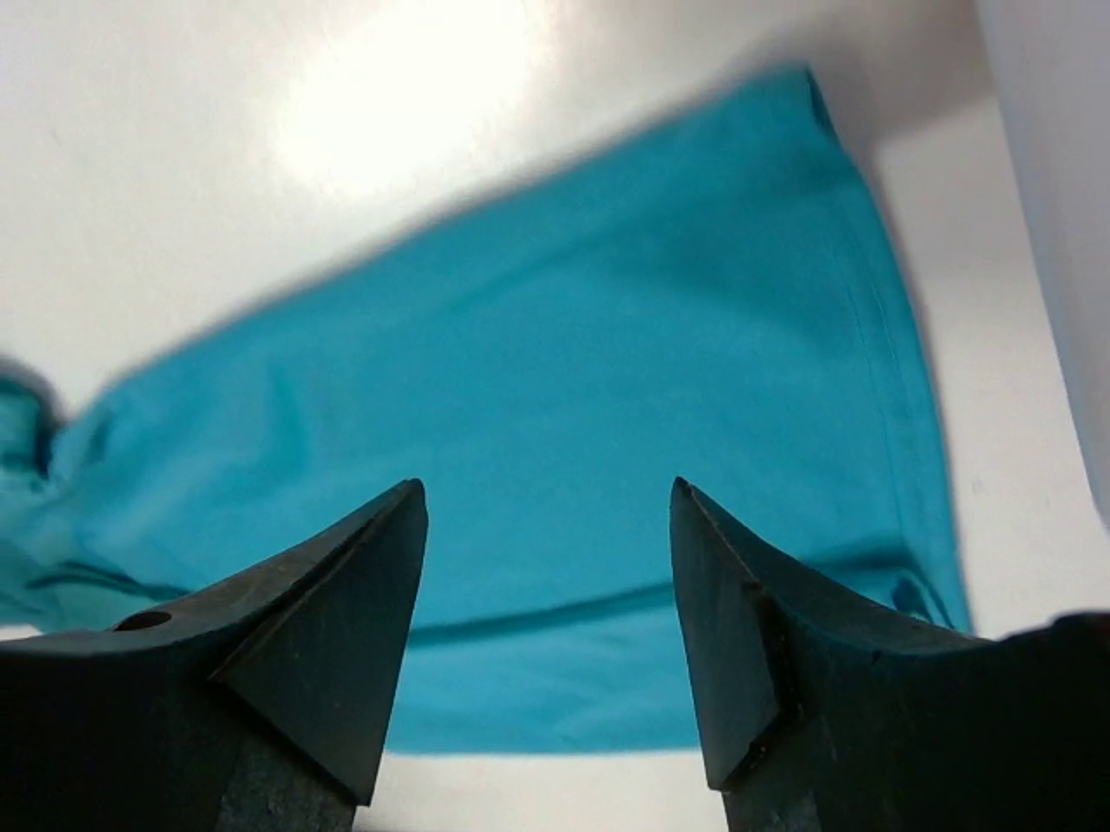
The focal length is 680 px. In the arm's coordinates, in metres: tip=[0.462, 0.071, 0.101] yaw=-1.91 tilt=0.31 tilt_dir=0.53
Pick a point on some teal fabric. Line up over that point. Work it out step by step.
Teal fabric: at (684, 307)
Where the gripper would land: (617, 307)
Gap right in the picture ≈ 0.020 m
Gap up in the picture ≈ 0.002 m
Picture right, in the arm's axes = (cos(yaw), sin(yaw)) = (cos(-1.91), sin(-1.91)) = (-0.333, -0.943)
Picture up, in the arm's axes = (-sin(yaw), cos(yaw)) = (0.943, -0.333)
Move = gap right × picture right + gap up × picture up = 0.020 × (-0.333, -0.943) + 0.002 × (0.943, -0.333) = (-0.005, -0.020) m
Target = tip + move = (0.462, 0.071) + (-0.005, -0.020) = (0.457, 0.051) m
Length of the move = √((-0.005)² + (-0.020)²) = 0.021 m
Already lined up (within 0.02 m)? 0.021 ≥ 0.02, so no
